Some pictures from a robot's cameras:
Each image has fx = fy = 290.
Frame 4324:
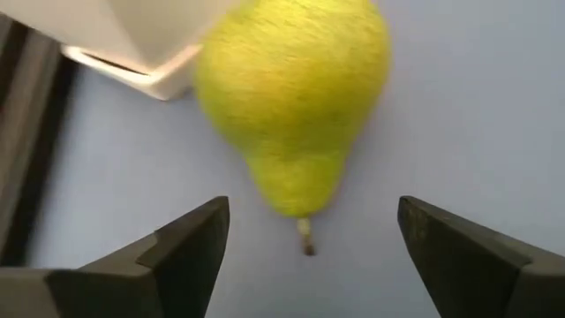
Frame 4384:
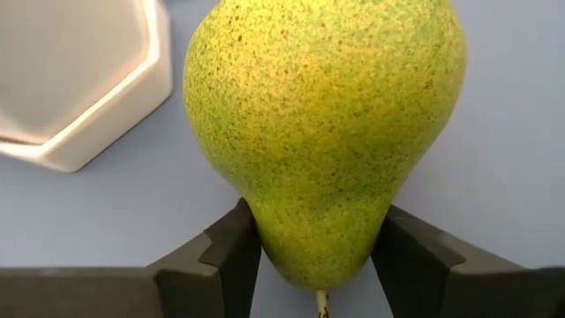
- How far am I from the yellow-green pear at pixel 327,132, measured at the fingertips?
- 5.4 cm
